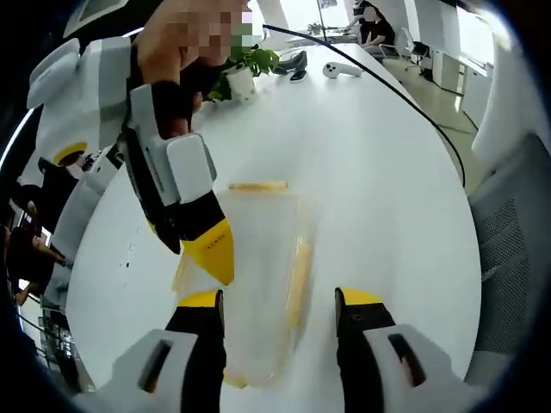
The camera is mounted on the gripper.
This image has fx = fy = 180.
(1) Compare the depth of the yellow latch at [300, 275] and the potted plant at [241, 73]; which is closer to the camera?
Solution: yellow latch
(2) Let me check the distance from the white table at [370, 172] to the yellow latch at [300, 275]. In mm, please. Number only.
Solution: 171
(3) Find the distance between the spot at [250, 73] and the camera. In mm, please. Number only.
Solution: 425
